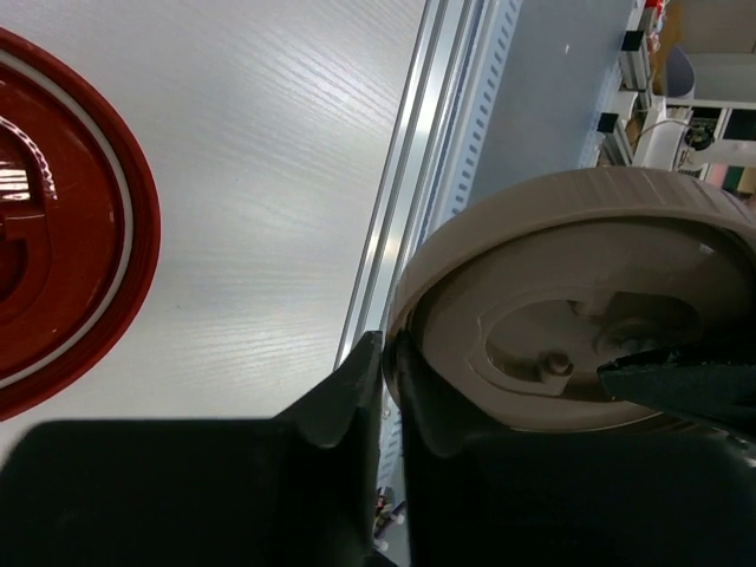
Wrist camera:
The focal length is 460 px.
[request] Drawing a vertical divider line midway between the red lid at (79, 215) and the beige lid at (584, 268), which side of it is the red lid at (79, 215) on, right or left?
[reply] left
[request] If the beige lid at (584, 268) started tipping sideways toward the red lid at (79, 215), which side of the beige lid at (584, 268), right or left as the camera sees it, would need a brace?
[reply] left
